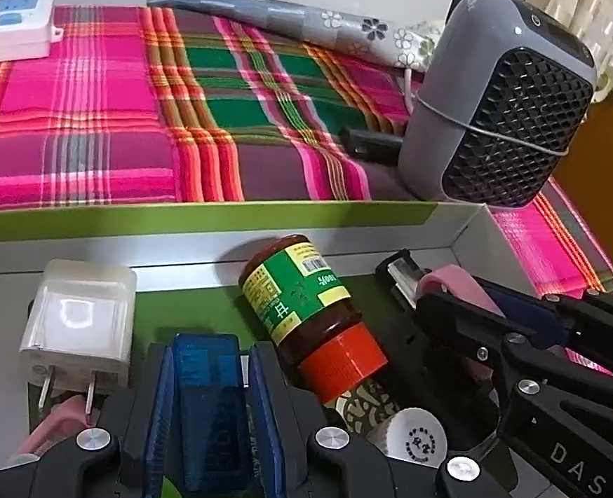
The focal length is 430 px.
the spot at pixel x=270, y=319 or the spot at pixel x=359, y=69 nearer to camera The spot at pixel x=270, y=319
From the camera's point of view, is the spot at pixel x=175, y=237 more than 70 mm away? Yes
How far off is the spot at pixel x=410, y=306 from whoever took this picture? Approximately 184 mm
Checking: how far is the spot at pixel x=531, y=367 from my camera right now? Approximately 119 mm
From the viewpoint of this shot, is the spot at pixel x=284, y=274 under 60 mm away? No
How far does the camera sit from the spot at pixel x=346, y=224? Approximately 181 mm
Compute the norm of the vector from the spot at pixel x=410, y=306 to the spot at pixel x=359, y=69. Approximately 258 mm
